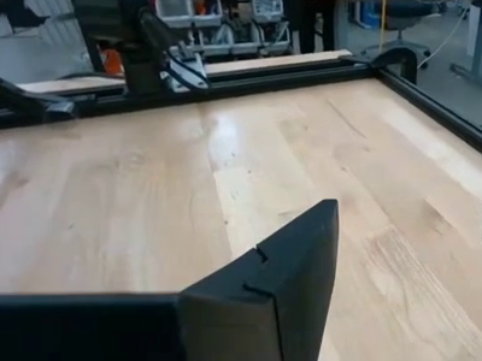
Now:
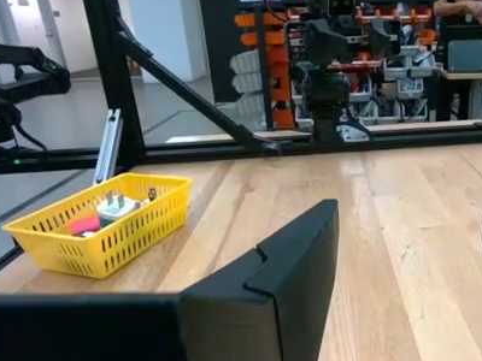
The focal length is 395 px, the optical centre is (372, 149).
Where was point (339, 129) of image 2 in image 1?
[164, 75]
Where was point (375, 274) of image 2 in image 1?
hidden
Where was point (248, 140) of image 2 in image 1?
[17, 101]
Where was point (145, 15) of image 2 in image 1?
out of view
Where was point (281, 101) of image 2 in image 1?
hidden
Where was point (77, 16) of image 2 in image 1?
out of view
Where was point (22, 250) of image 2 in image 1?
out of view
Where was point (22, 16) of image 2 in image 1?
out of view
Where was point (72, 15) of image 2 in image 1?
out of view
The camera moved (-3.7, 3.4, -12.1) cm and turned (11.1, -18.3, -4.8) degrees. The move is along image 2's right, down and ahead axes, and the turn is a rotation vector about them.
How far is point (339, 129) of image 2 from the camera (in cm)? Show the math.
In image 1: (164, 75)
Lens distortion: small
Without the rotation = (164, 75) rotated by (-11.1, 18.3, 4.8) degrees = (311, 146)
Parallax in x = 311 - 339 = -28 px
Pixels from centre = 311 - 372 = -61 px
Depth = (focal length * move right - pixels from centre * move ahead) / parallax = (395 * (-3.7) - (-61) * (-12.1)) / (-28) = (-1461.5 - 738.1) / (-28) = -2199.6 / (-28) = 78.6 cm
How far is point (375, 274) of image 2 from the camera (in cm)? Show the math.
In image 1: hidden, so can't triangulate
Depth ~ 39.4 cm
